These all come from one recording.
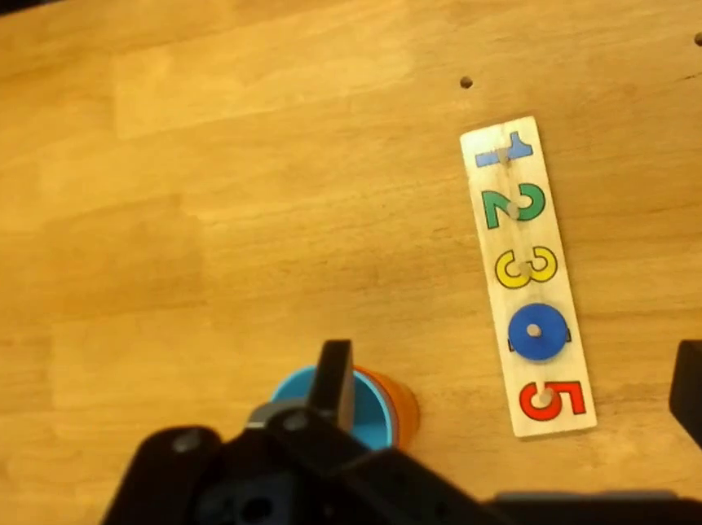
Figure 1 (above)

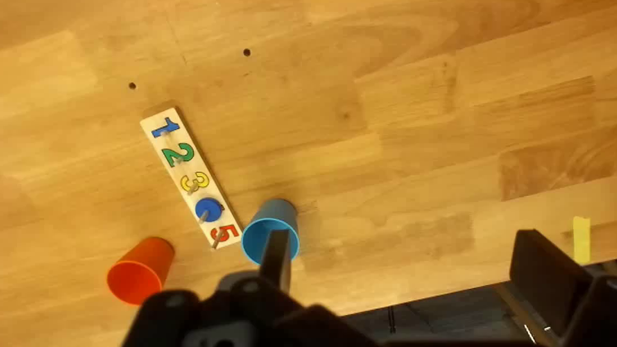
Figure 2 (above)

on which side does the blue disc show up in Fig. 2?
left
